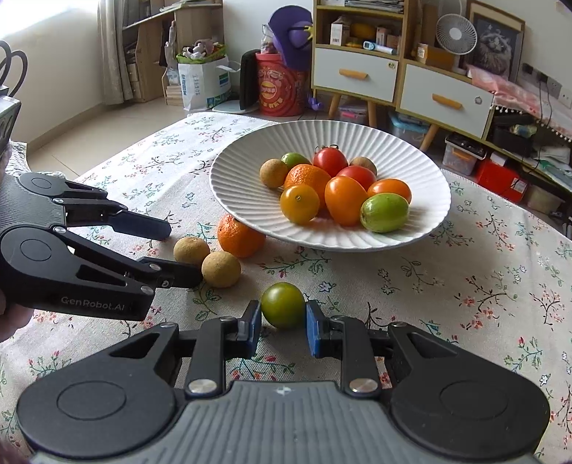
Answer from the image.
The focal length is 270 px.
Input: From where this photo was taken, how far away is the green tomato at pixel 283,305?
1. 7 cm
2. 24 cm
3. 13 cm
Output: 3
Input: So how far away from us is the red drum at pixel 280,86 in this picture?
1. 122 cm
2. 565 cm
3. 262 cm
Output: 1
Input: Along the viewing direction, how far away is the white ribbed plate at pixel 245,192?
1. 7 cm
2. 12 cm
3. 22 cm
Output: 3
Input: If I'm looking through this camera, how far away is the point at 386,33?
1. 88 cm
2. 149 cm
Output: 1
Input: Nearer to camera: the point at 341,166, or the point at 264,90?
1. the point at 341,166
2. the point at 264,90
Output: 1
Input: Estimate the distance from the camera to the point at 405,166.
1. 55 cm
2. 25 cm
Output: 2
Input: Depth estimate for the point at 125,292, please.
1. 22 cm
2. 5 cm
3. 11 cm
4. 3 cm
Output: 3
Input: Camera distance of the point at 316,128?
1. 45 cm
2. 67 cm
3. 30 cm
Output: 3
